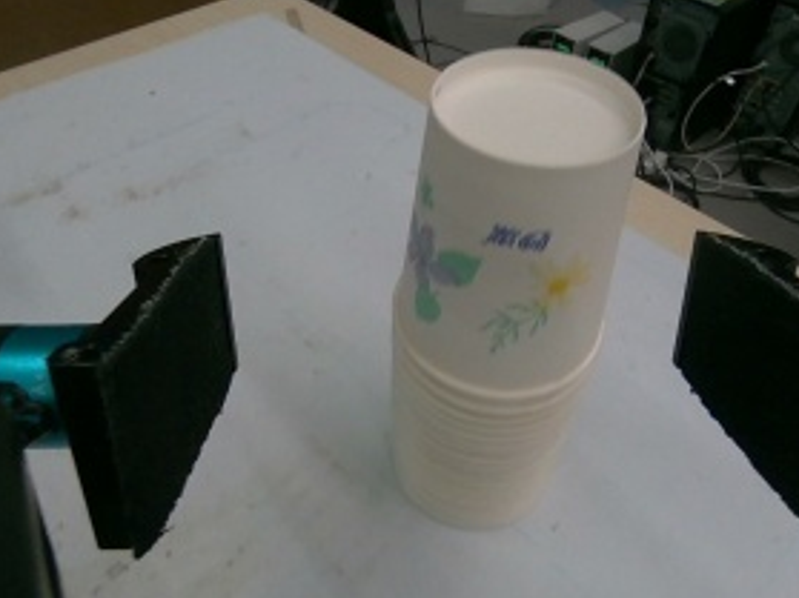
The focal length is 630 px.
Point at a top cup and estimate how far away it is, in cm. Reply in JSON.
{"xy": [534, 115], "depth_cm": 15.4}
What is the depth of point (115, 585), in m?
0.254
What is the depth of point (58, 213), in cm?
40.7
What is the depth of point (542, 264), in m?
0.158
